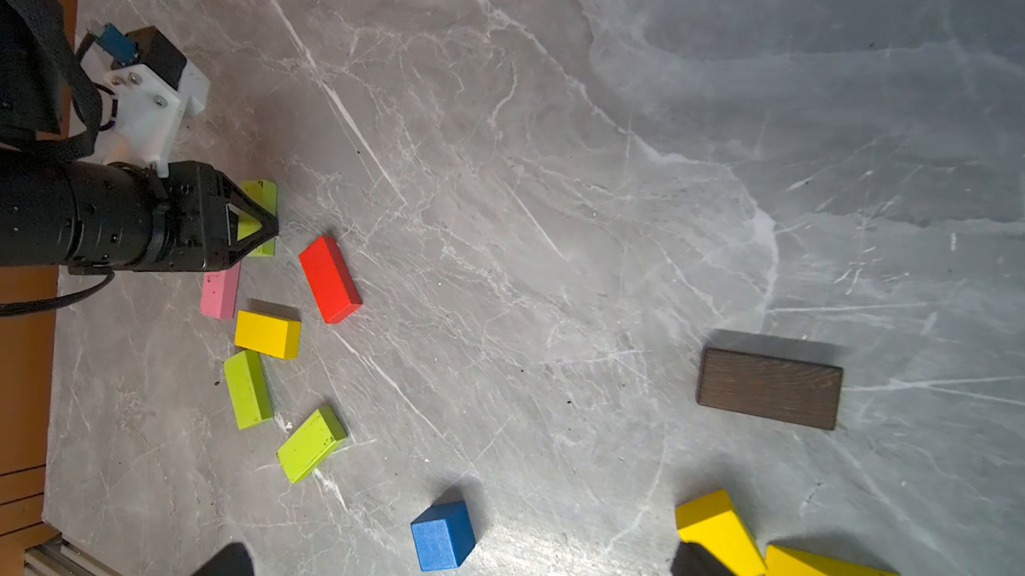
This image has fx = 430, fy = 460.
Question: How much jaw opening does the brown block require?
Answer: 29 millimetres

